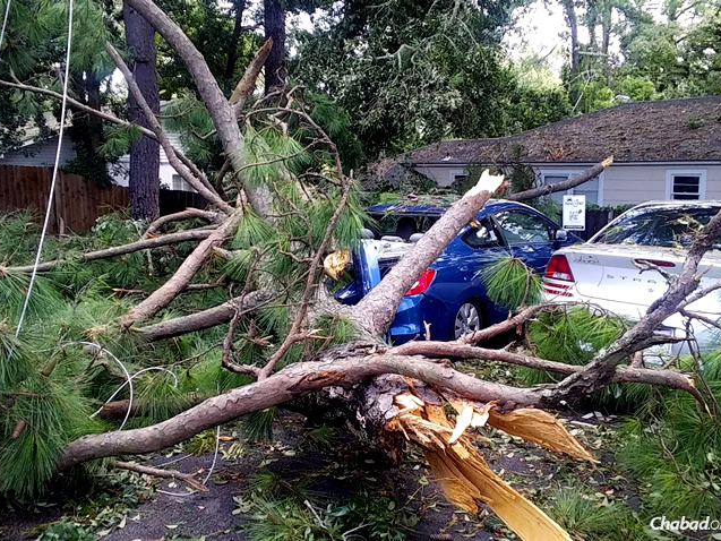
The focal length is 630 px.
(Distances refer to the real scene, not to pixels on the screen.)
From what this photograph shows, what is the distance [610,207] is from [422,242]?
39.5ft

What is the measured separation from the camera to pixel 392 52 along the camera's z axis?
9124 mm

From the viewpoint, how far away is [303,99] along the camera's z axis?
7361mm

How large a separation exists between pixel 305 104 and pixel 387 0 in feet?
9.18

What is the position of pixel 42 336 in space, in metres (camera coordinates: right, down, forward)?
(-1.36, 0.28, 2.71)

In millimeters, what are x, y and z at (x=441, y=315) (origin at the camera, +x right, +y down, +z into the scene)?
(735, 403, 5694)

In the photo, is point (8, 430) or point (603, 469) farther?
point (603, 469)

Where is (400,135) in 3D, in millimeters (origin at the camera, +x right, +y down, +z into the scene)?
(598, -2043, 9530)

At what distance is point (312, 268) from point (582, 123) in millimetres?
15639

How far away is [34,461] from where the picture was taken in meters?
2.64

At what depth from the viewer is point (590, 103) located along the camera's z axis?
25686 mm

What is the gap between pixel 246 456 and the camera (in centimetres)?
386

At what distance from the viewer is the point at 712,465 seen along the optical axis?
8.92ft

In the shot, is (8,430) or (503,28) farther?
(503,28)

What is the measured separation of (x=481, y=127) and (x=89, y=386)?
801 cm

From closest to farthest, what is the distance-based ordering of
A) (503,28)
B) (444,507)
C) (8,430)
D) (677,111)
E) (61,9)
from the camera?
(8,430) < (444,507) < (61,9) < (503,28) < (677,111)

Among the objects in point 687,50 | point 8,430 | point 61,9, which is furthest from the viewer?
point 687,50

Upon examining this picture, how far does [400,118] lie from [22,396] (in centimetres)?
704

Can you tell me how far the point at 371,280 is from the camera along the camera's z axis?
4.64 meters

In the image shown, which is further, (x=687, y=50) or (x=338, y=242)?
(x=687, y=50)

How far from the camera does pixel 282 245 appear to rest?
357cm

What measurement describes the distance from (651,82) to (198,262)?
26.1m

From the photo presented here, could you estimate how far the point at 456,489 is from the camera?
8.20ft
